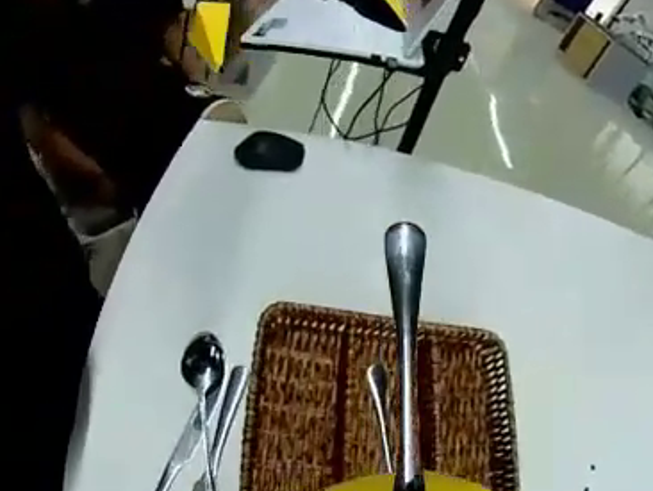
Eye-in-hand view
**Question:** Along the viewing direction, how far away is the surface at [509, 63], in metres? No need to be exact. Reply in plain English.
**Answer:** Depth: 3.26 metres.

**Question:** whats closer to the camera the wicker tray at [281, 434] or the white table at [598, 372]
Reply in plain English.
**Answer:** That would be the wicker tray.

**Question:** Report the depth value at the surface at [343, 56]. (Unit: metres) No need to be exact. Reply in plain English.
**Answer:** Close to 0.50 metres.

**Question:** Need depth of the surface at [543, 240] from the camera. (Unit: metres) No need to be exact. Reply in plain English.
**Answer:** I'd estimate 0.54 metres.

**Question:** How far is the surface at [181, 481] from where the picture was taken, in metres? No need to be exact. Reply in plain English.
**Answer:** The depth is 0.28 metres.

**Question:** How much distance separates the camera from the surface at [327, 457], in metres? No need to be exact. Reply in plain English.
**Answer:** Roughly 0.31 metres.

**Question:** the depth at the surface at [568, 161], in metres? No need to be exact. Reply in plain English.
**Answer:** Somewhere near 2.34 metres.

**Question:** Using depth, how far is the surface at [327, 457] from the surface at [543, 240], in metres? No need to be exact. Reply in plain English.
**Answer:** Close to 0.47 metres.

